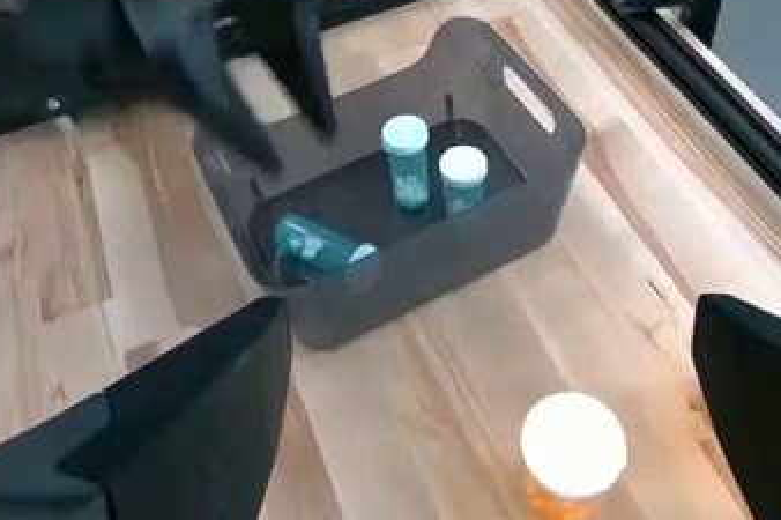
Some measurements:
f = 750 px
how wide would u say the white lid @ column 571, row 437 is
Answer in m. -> approximately 0.044 m
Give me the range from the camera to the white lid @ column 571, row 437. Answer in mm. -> approximately 320 mm
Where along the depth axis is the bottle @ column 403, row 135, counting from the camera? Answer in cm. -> approximately 43.4 cm
